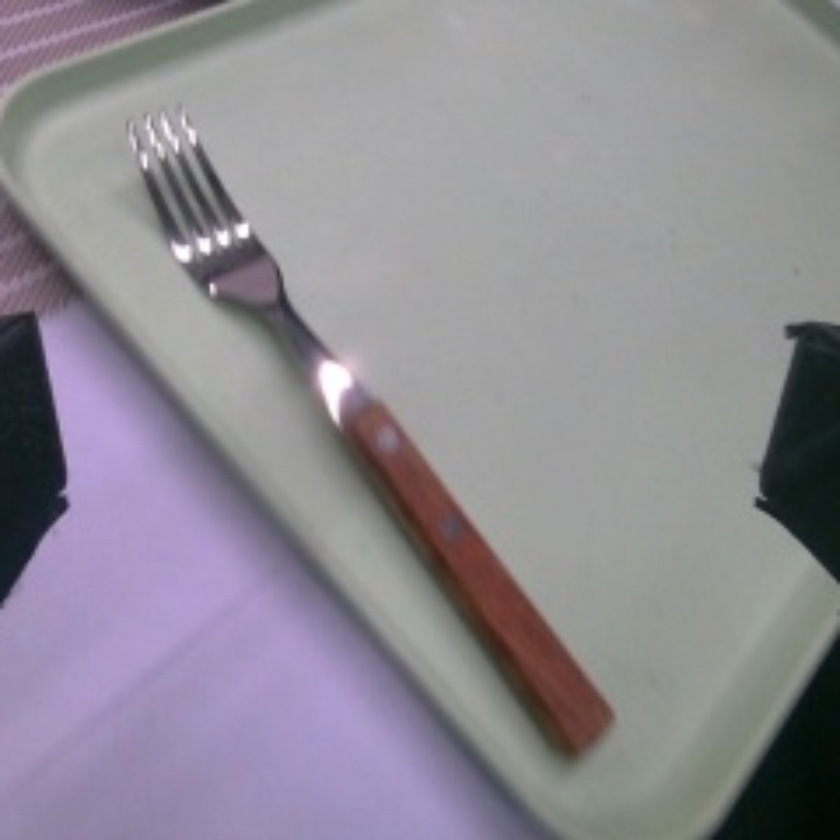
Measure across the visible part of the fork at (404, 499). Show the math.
Real span ≈ 21.9 cm
Endpoints: (133, 119), (584, 751)
Apparent span = √((584 − 133)² + (751 − 119)²) = 776 px
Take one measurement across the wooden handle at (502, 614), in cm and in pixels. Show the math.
Real span ≈ 10.2 cm
Endpoints: (356, 410), (592, 740)
Apparent span = √((592 − 356)² + (740 − 410)²) = 406 px
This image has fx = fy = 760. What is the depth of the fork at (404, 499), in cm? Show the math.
Depth = focal length × real span ÷ apparent span = 760 × 21.9 ÷ 776 = 21.4 cm
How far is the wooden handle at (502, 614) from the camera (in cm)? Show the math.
Depth = focal length × real span ÷ apparent span = 760 × 10.2 ÷ 406 = 19.1 cm
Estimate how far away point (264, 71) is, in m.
0.258
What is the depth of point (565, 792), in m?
0.180
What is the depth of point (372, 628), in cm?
18.2
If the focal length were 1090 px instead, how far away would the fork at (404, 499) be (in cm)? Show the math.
Depth = focal length × real span ÷ apparent span = 1090 × 21.9 ÷ 776 = 30.8 cm
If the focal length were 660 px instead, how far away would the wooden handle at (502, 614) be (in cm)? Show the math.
Depth = focal length × real span ÷ apparent span = 660 × 10.2 ÷ 406 = 16.6 cm
